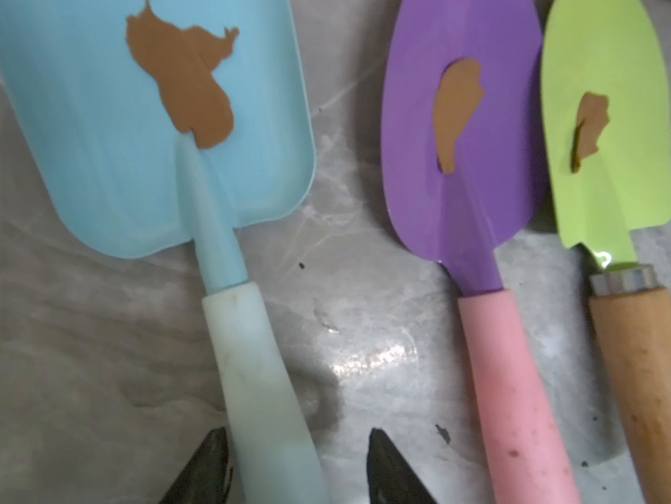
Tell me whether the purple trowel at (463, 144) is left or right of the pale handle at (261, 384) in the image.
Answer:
right
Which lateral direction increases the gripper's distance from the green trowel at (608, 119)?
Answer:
left
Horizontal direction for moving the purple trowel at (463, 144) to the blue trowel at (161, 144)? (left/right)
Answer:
left
